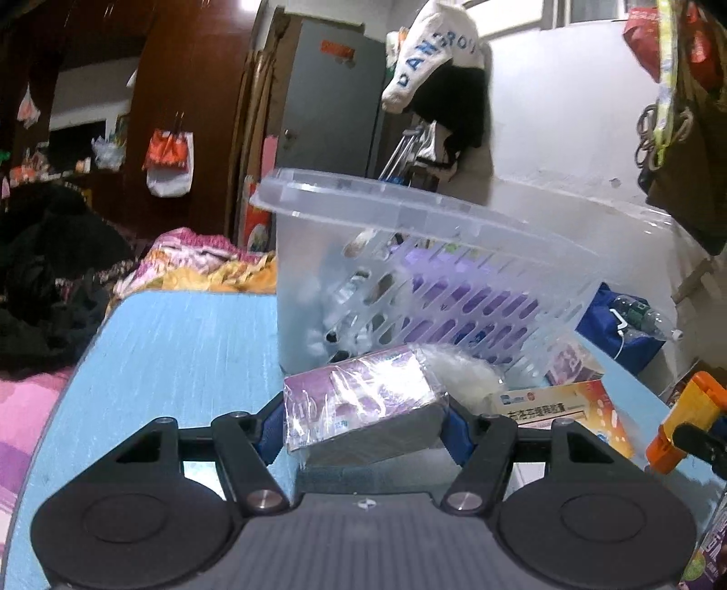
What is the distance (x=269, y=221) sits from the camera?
2443 millimetres

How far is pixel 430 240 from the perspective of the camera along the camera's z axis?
0.577 ft

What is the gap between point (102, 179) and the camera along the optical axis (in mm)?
1684

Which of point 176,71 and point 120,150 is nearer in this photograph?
point 176,71

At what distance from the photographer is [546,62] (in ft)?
2.709

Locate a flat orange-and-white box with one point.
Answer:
(568,409)

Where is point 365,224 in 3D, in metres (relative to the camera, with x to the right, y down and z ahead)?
(0.001, -0.050, 0.165)

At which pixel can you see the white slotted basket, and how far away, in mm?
(454, 254), 183 mm

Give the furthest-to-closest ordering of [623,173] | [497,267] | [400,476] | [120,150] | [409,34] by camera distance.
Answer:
[120,150]
[409,34]
[623,173]
[497,267]
[400,476]

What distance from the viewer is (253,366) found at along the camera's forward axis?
0.761 feet

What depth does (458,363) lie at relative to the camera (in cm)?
19.8

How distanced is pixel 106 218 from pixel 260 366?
2.489 m

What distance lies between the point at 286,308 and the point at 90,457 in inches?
5.85

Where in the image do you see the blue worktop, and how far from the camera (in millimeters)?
(181, 363), 215 millimeters

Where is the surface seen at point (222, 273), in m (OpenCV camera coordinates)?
(-0.455, -0.160, 1.021)

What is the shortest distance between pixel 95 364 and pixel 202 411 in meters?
0.099

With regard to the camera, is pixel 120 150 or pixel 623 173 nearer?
pixel 623 173

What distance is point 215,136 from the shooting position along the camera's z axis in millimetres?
1827

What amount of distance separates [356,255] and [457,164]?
1.489 metres

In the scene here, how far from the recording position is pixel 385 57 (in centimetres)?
212.0
